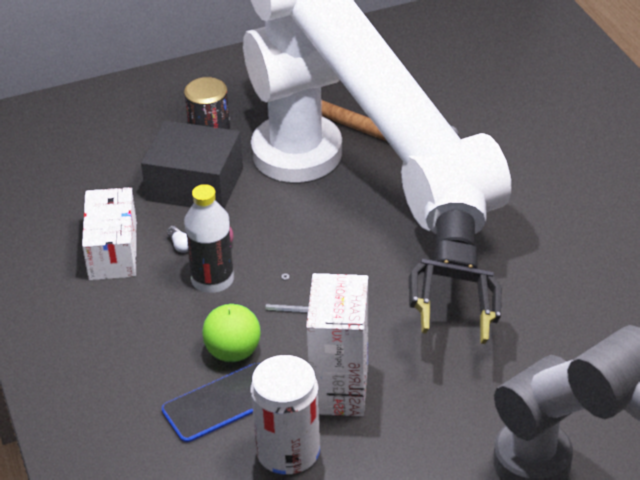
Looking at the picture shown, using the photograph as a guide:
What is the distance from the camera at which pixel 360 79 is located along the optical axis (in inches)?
79.67

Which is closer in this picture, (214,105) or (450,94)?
(214,105)

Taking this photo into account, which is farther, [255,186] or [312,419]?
[255,186]

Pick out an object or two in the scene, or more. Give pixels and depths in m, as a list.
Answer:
- bottle (208, 242): 2.019 m
- jar (285, 414): 1.751 m

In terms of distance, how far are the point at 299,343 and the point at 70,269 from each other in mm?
375

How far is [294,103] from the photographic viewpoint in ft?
7.195

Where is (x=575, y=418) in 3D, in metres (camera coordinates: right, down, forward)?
(0.335, 0.234, 1.891)

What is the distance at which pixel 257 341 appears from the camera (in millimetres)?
1961

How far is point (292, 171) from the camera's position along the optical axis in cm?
224.4

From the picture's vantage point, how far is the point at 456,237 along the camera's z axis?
1963 millimetres

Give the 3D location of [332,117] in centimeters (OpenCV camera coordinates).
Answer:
(2.0, -20.0, 236.2)

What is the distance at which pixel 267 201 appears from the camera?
2231 millimetres

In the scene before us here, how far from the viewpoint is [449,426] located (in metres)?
1.886

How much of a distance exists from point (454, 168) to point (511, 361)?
0.277m

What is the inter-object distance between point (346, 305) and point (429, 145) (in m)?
0.312

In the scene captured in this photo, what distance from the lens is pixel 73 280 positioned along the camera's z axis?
2.111 metres

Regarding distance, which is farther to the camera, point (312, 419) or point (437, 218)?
point (437, 218)

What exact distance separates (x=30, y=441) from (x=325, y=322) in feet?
1.396
